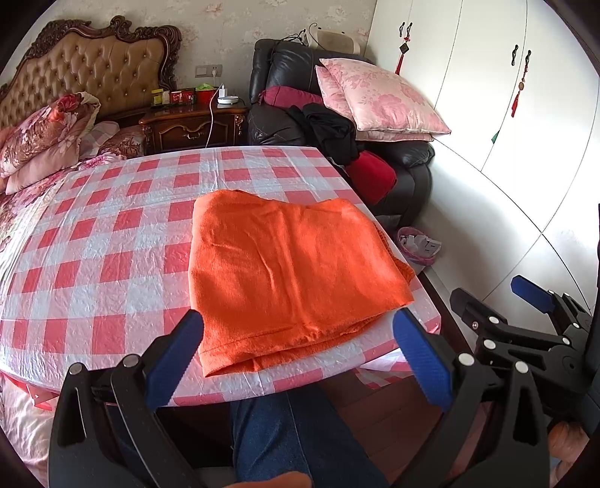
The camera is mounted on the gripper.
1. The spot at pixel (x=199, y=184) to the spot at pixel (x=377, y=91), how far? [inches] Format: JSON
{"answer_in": 32.9}
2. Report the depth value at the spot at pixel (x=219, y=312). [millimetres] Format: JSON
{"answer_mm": 249}
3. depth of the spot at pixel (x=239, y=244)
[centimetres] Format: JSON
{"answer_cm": 31.8}
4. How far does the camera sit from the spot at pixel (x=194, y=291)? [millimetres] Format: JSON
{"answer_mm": 262}
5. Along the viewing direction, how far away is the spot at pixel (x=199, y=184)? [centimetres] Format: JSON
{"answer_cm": 43.9}
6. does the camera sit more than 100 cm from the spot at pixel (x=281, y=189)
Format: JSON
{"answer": false}
